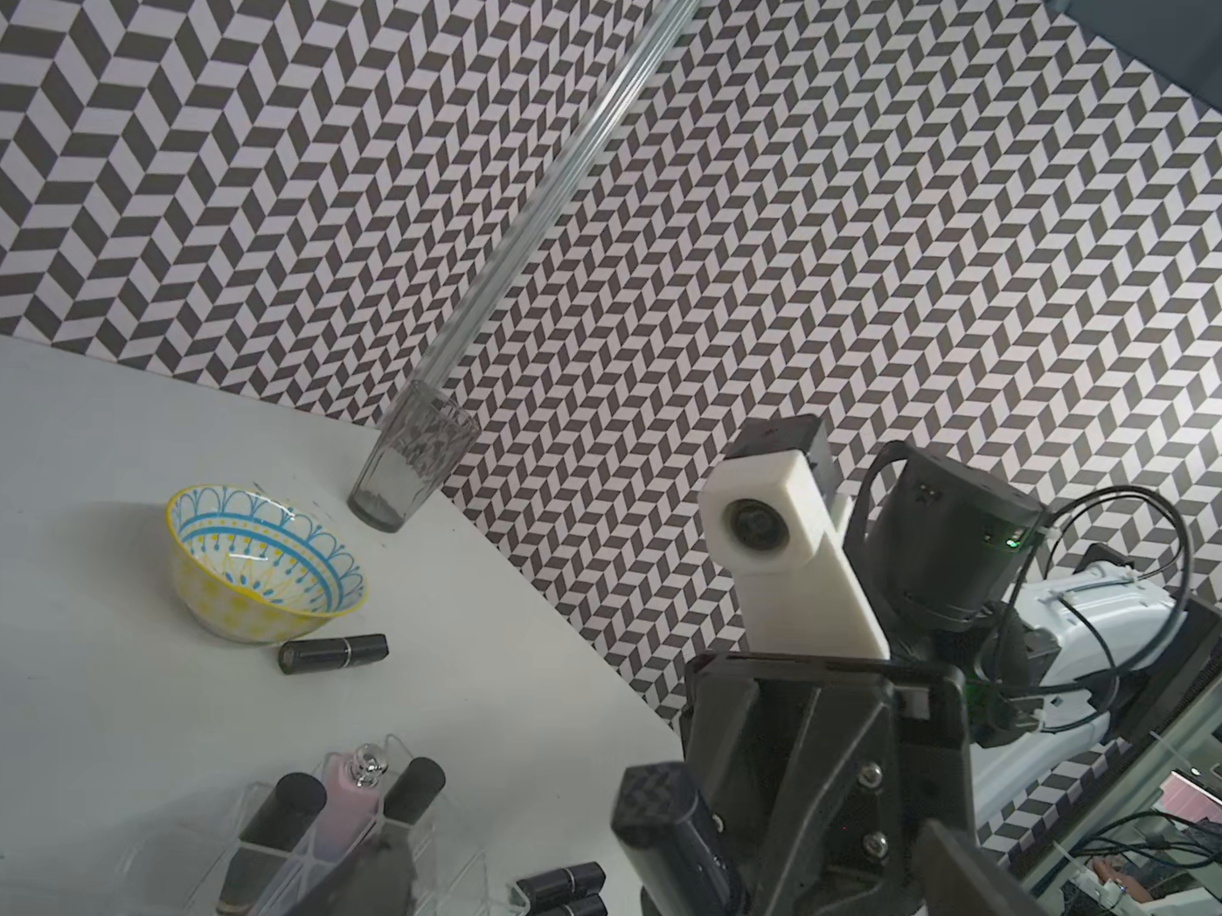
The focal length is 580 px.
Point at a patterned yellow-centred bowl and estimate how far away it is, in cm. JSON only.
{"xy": [253, 537], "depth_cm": 41.4}
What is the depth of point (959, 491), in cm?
24.7
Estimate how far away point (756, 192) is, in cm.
77.6
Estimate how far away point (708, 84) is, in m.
0.79
